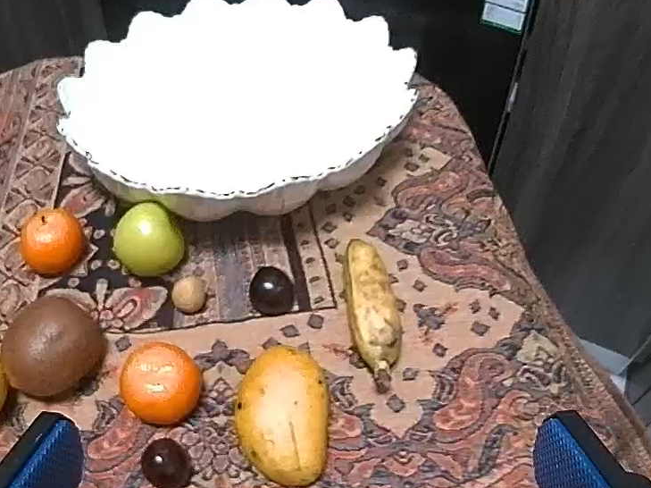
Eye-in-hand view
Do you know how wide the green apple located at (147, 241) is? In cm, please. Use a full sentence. Side to side, the width of the green apple located at (147, 241) is about 4.5 cm.
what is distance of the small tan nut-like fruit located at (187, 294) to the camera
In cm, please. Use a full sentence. The camera is separated from the small tan nut-like fruit located at (187, 294) by 33.9 cm.
